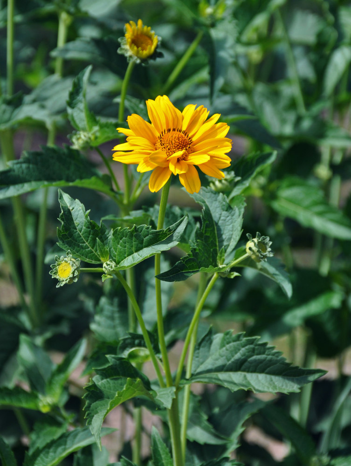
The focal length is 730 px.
Determine whether the spot at (170,122) is positioned at a distance of less than 1 m from the camera.
Yes
Tell me the distance from the viewpoint to the green leaf at (245,365). (Unit: meters)
It's about 0.44 m away.
What distance separates the spot at (174,329) from the camera (meters)?
That's 0.53 m.
distance from camera to the spot at (79,243) (meters)?
The camera is 0.41 m from the spot at (79,243).
Find the distance between the green leaf at (245,365) and the spot at (79,243). (Unit: meters)
Roughly 0.12 m.
Give the depth of the spot at (224,40) relative to the camera. (Unit: meters)
The camera is 0.57 m from the spot at (224,40).
